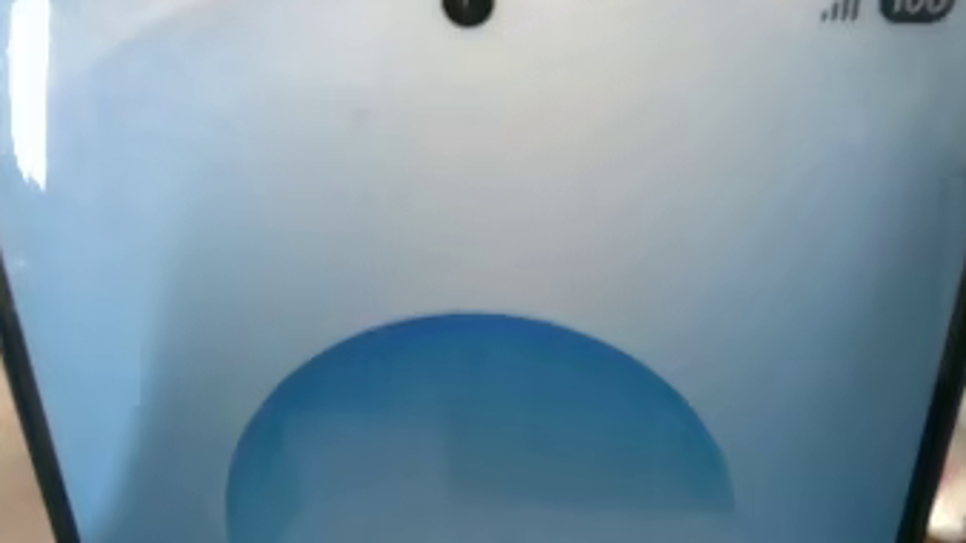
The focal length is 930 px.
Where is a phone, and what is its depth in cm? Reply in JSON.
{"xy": [484, 210], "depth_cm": 6.6}
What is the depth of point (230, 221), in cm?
6.7
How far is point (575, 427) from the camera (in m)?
0.074
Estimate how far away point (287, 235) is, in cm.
6.7
